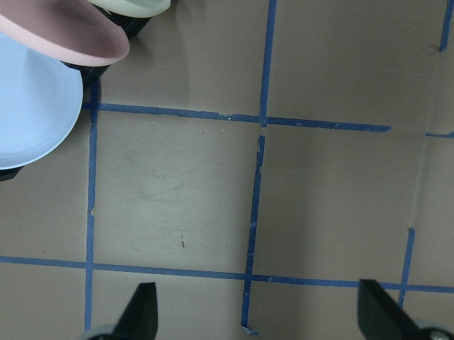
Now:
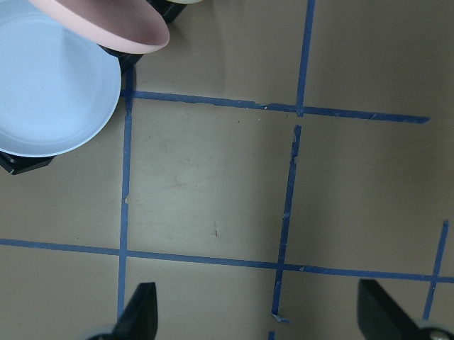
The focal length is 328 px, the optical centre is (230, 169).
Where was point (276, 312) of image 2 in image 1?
[245, 324]
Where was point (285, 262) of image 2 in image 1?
[253, 272]
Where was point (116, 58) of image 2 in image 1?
[79, 71]
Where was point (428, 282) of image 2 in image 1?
[397, 291]
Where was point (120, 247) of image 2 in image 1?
[87, 260]
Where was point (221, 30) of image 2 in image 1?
[184, 43]
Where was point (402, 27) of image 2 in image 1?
[360, 40]
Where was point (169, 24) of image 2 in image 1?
[132, 38]
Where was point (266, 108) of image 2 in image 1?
[230, 119]
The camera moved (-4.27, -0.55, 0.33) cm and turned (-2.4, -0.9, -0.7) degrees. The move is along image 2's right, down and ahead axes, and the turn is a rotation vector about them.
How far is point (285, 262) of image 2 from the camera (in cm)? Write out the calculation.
Match in image 1: (253, 272)
Lens distortion: small
With the camera's turn undone = (253, 272) rotated by (2.4, 0.9, 0.7) degrees = (257, 258)
Disparity in x = 257 − 285 = -28 px
Pixels from centre = 257 − 230 = 27 px
Depth = (focal length × move right − pixels from centre × move ahead) / disparity = (328 × (-4.27) − 27 × 0.33) / (-28) = (-1400.56 − 8.91) / (-28) = -1409.47 / (-28) = 50.3 cm
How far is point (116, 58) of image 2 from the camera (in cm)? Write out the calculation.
Match in image 1: (79, 71)
Lens distortion: small
With the camera's turn undone = (79, 71) rotated by (2.4, 0.9, 0.7) degrees = (84, 55)
Disparity in x = 84 − 116 = -32 px
Pixels from centre = 84 − 230 = -146 px
Depth = (focal length × move right − pixels from centre × move ahead) / disparity = (328 × (-4.27) − (-146) × 0.33) / (-32) = (-1400.56 − (-48.18)) / (-32) = -1352.38 / (-32) = 42.3 cm
